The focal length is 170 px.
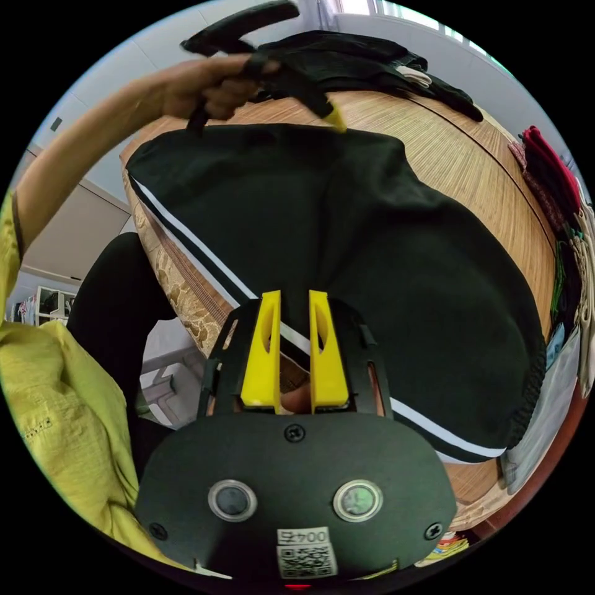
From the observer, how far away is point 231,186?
0.21 metres

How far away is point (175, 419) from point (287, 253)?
1.33 m

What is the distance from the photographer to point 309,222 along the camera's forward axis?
0.17 meters

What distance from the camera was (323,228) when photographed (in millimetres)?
172

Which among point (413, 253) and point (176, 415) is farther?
point (176, 415)

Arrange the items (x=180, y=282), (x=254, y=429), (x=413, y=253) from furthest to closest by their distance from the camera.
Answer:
1. (x=180, y=282)
2. (x=413, y=253)
3. (x=254, y=429)

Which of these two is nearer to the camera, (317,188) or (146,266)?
(317,188)

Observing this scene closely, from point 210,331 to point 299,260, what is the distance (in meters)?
0.15

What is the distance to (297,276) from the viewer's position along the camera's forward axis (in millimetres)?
170

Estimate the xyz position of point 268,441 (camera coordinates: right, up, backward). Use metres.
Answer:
(-0.009, -0.043, -0.043)

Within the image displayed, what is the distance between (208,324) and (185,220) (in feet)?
0.57

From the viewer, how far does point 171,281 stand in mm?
243

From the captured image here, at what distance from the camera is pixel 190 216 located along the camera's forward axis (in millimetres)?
224

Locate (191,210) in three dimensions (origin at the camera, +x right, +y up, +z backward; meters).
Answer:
(-0.176, 0.150, -0.228)

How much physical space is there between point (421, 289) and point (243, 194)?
9.63 inches

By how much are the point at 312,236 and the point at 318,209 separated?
0.110 ft

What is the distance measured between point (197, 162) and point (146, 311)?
0.35 m

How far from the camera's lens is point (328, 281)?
6.58 inches

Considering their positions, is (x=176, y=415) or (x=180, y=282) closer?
(x=180, y=282)

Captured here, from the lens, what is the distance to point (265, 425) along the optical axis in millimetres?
47

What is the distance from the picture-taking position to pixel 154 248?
264 millimetres

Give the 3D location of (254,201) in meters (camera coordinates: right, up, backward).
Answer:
(-0.057, 0.130, -0.196)

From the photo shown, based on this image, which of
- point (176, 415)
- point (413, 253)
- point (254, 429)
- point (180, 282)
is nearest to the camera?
point (254, 429)
